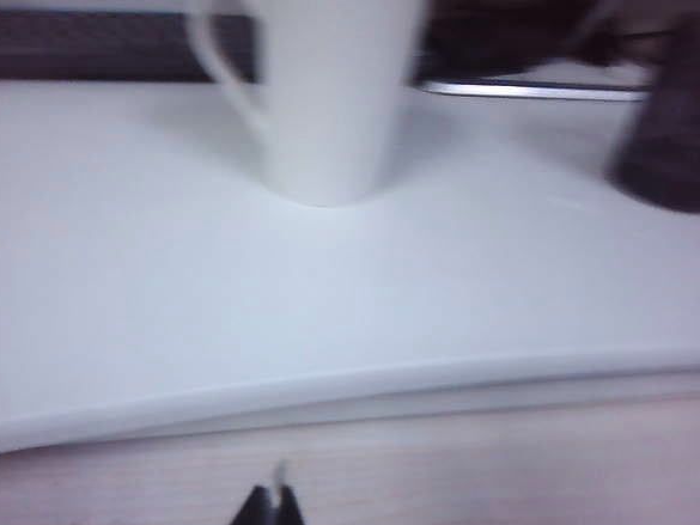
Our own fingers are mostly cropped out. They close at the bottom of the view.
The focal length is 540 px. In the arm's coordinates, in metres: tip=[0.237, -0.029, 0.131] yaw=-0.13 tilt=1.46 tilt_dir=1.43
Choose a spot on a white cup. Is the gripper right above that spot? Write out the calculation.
White cup: pixel (334, 56)
Spot straight below the gripper: below the picture
Gap right in the picture: about 0.009 m
Gap up in the picture: about 0.212 m
Picture right, in the arm's axes = (cos(yaw), sin(yaw)) = (cos(-0.13), sin(-0.13)) = (0.992, -0.130)
Picture up, in the arm's axes = (-sin(yaw), cos(yaw)) = (0.130, 0.992)
Move = gap right * picture right + gap up * picture up = 0.009 * (0.992, -0.130) + 0.212 * (0.130, 0.992) = (0.036, 0.209) m
Goal = tip + move = (0.237, -0.029) + (0.036, 0.209) = (0.273, 0.180) m
Length of the move = sqrt(0.036^2 + 0.209^2) = 0.212 m
Lined up (within 0.02 m)? 0.212 >= 0.02, so no
